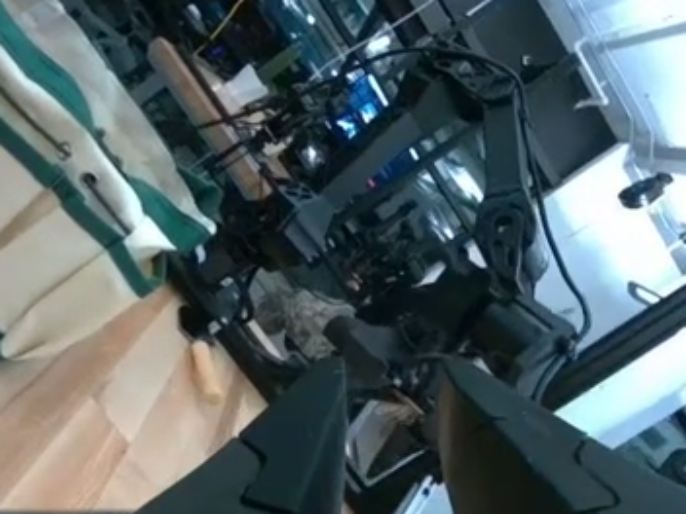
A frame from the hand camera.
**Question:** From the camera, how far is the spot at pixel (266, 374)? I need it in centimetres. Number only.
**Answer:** 78

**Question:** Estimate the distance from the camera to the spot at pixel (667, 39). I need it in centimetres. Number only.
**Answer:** 341

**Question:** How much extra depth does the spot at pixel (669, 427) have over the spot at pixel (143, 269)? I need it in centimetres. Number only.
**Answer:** 328

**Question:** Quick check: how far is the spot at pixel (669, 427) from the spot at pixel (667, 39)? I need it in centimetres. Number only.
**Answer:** 218

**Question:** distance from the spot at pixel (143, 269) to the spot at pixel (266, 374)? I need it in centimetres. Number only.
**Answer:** 44

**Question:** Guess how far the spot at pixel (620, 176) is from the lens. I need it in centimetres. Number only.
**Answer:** 394

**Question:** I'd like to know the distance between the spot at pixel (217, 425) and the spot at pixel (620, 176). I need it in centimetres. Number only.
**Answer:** 387

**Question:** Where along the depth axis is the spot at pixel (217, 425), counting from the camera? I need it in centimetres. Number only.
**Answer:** 60

